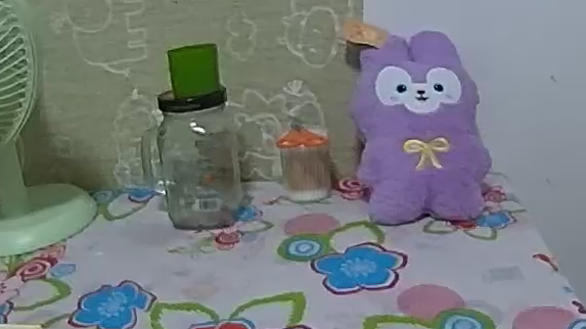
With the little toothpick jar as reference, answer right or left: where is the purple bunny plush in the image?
Right
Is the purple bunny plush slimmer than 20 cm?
Yes
